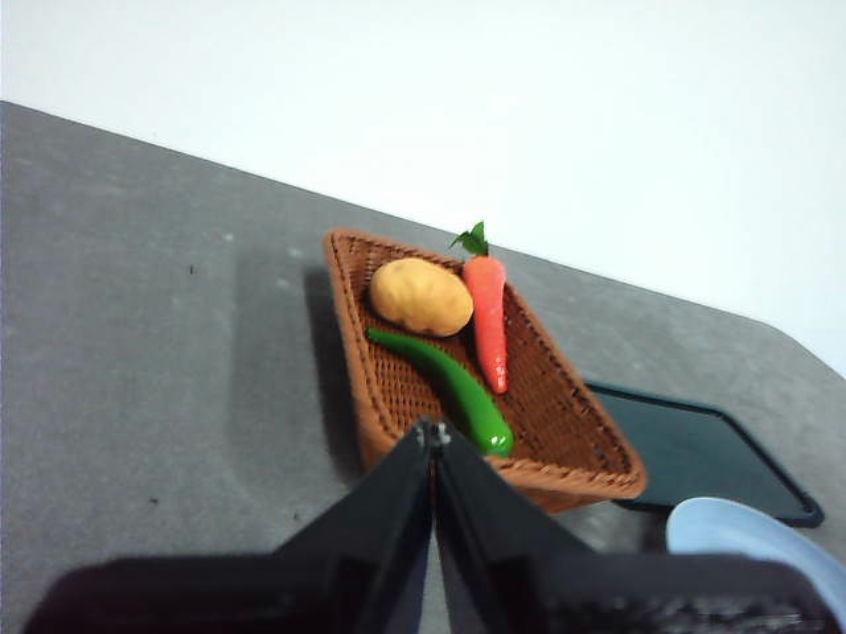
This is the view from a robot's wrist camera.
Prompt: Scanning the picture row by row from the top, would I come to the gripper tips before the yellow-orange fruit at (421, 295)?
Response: No.

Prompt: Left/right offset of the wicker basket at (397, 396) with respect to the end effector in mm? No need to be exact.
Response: Something like 26 millimeters left.

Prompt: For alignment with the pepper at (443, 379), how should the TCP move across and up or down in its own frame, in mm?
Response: Aligning the claw with the pepper at (443, 379) in the gripper frame takes 8 millimeters right and 127 millimeters down.

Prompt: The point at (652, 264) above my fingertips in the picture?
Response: Yes.

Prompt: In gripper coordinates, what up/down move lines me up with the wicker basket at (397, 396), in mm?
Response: In gripper coordinates, the vertical correction needed to align with the wicker basket at (397, 396) is 135 millimeters down.

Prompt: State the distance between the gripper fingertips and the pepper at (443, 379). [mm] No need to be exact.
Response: Roughly 313 millimeters.

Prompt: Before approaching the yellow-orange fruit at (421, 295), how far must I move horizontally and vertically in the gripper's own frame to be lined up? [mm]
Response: Move the gripper 10 millimeters left and 85 millimeters down.

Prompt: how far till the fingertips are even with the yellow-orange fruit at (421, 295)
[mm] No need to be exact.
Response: Still 357 millimeters.

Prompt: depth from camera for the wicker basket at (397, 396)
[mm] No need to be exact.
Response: It's roughly 436 millimeters from the lens.

